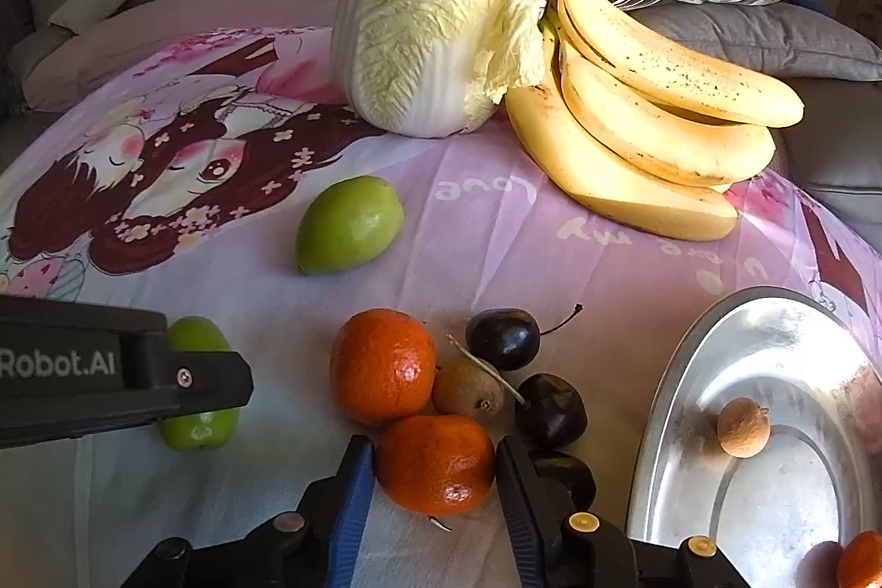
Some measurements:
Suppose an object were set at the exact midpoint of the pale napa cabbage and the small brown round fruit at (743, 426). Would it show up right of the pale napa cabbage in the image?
yes
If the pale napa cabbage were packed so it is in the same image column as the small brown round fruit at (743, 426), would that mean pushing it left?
no
